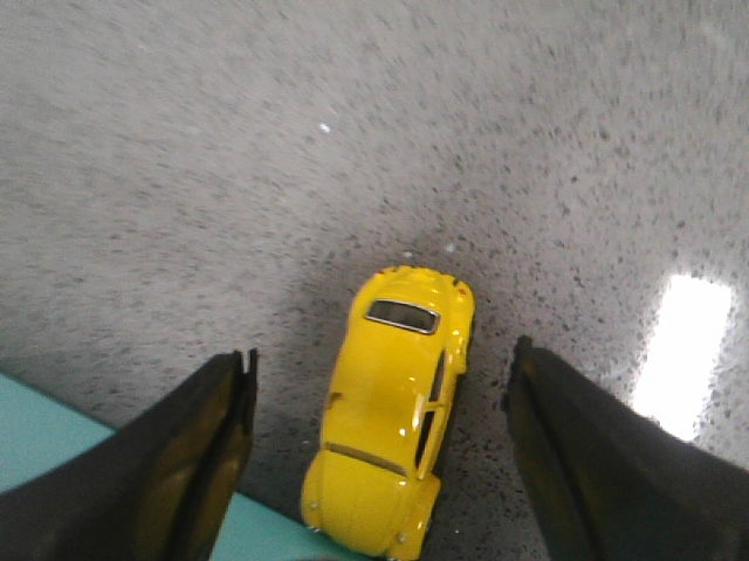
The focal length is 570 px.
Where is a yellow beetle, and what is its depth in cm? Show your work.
Position in the image: (370, 490)
Opposite edges: (328, 393), (446, 424)
Size in pixels = √((446 - 328)² + (424 - 393)²) = 122 px
Actual size ≈ 4.1 cm
Distance from the camera = focal length · actual size / size in pixels = 570 · 4.1 / 122 = 19.2 cm
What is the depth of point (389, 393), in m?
0.185
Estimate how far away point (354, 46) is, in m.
0.270
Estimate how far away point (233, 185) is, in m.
0.274
